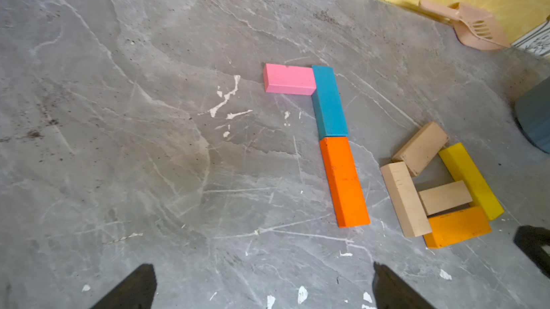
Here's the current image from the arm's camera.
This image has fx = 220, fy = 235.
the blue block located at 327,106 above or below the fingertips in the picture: above
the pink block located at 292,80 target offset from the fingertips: right by 38 millimeters; up by 39 millimeters; forward by 204 millimeters
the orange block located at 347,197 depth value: 226 millimeters
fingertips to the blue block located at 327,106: right by 80 millimeters; up by 14 millimeters; forward by 192 millimeters
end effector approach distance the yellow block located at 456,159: 187 millimeters
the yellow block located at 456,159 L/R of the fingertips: right
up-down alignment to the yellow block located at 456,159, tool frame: down by 50 millimeters
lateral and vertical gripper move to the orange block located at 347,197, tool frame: right by 89 millimeters; down by 54 millimeters
